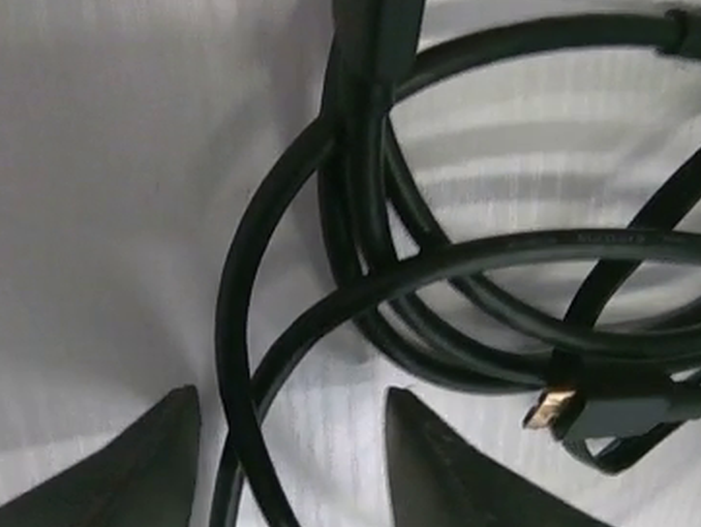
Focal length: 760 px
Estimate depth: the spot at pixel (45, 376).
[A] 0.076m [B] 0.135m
B
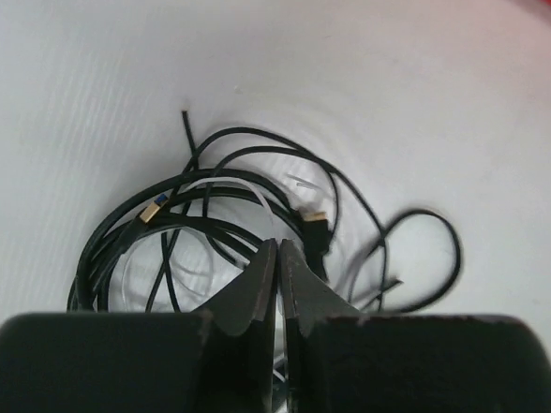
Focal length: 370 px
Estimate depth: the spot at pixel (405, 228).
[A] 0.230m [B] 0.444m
A
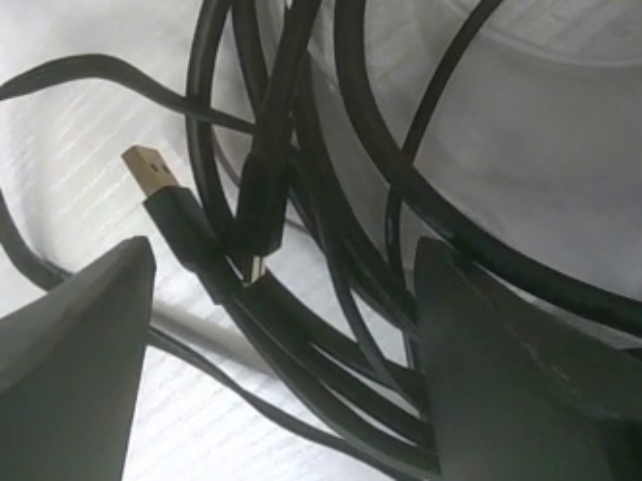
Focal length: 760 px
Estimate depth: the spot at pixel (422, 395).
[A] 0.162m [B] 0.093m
A
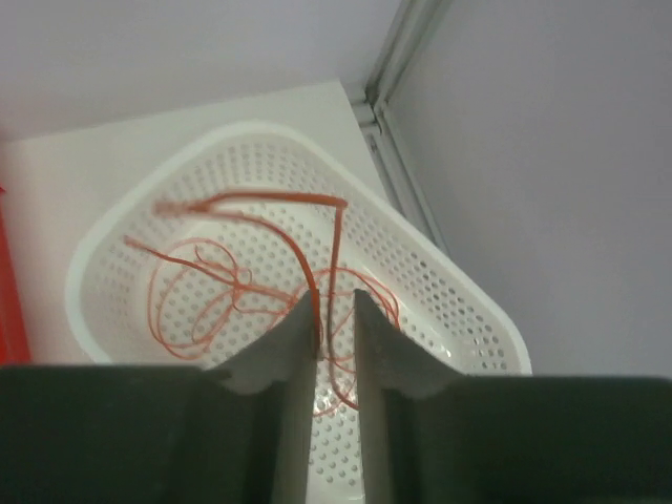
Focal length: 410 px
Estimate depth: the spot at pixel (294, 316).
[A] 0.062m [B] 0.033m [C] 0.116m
C
